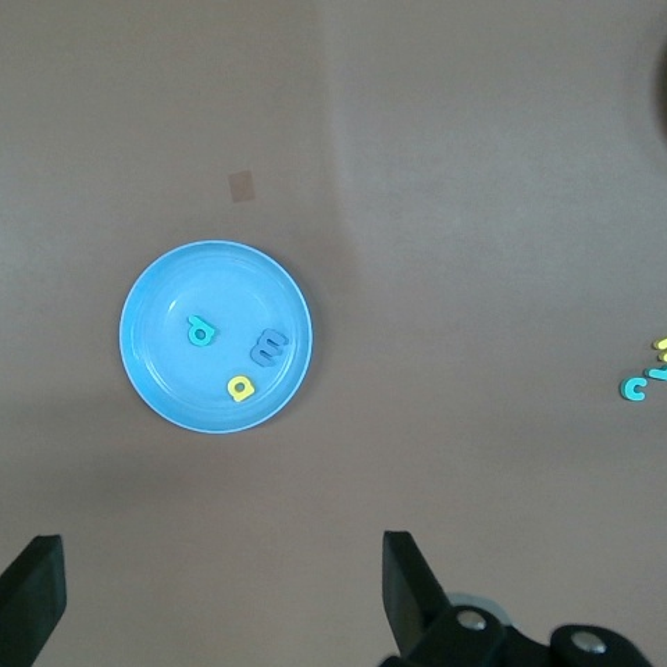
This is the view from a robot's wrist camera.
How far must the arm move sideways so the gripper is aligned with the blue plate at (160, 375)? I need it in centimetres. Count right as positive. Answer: -9.6
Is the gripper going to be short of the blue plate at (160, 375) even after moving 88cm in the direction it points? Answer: nope
